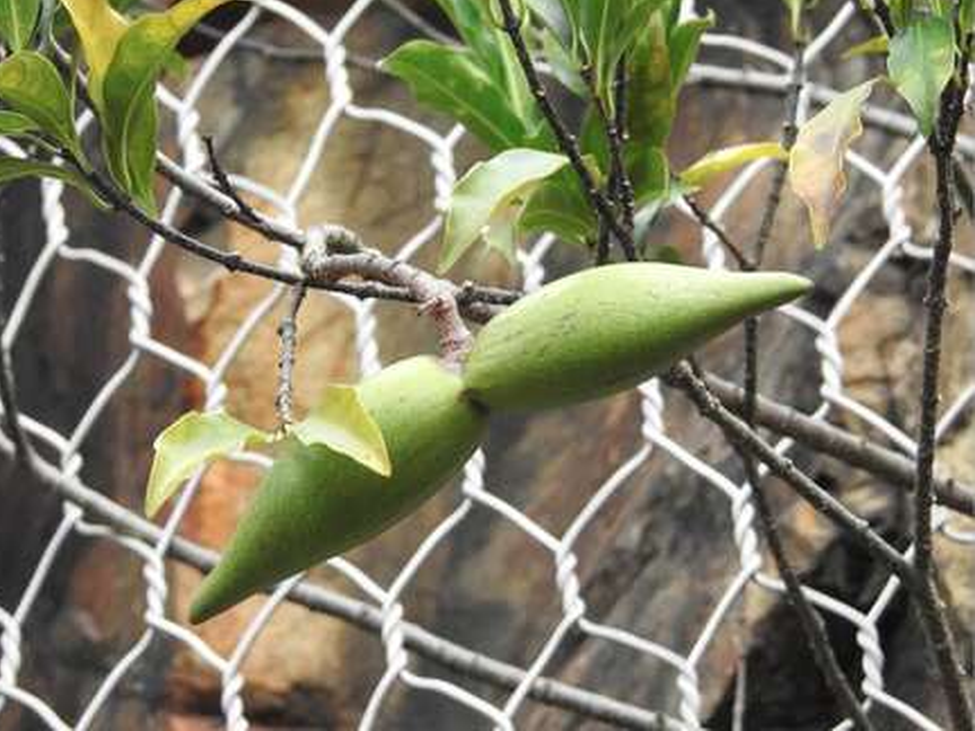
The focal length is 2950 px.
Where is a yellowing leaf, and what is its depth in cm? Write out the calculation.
Pixel: (827, 159)
Opposite edges: (815, 247), (847, 91)
Span in the image = √((847 - 815)² + (247 - 91)²) = 159 px
Actual span ≈ 3.5 cm
Depth = focal length · actual span / span in the image = 2950 · 3.5 / 159 = 64.9 cm
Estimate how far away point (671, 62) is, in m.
0.742
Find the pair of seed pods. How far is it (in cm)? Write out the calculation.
Pixel: (457, 409)
Opposite edges: (190, 608), (786, 274)
Span in the image = √((786 - 190)² + (608 - 274)²) = 683 px
Actual span ≈ 12.4 cm
Depth = focal length · actual span / span in the image = 2950 · 12.4 / 683 = 53.6 cm
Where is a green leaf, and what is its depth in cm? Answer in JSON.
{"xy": [143, 80], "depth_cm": 64.9}
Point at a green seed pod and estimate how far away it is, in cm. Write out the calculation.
Pixel: (610, 330)
Opposite edges: (466, 375), (809, 280)
Span in the image = √((809 - 466)² + (375 - 280)²) = 356 px
Actual span ≈ 6.4 cm
Depth = focal length · actual span / span in the image = 2950 · 6.4 / 356 = 53.0 cm
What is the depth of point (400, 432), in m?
0.537
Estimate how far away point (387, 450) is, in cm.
53.2
